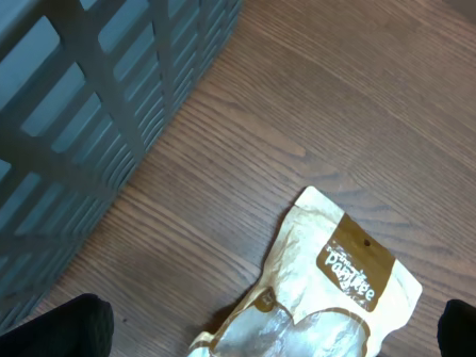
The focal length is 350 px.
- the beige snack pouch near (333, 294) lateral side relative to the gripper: right
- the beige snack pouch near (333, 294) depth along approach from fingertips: 15.6cm
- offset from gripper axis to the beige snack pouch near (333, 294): 5.3cm to the right, 13.6cm down
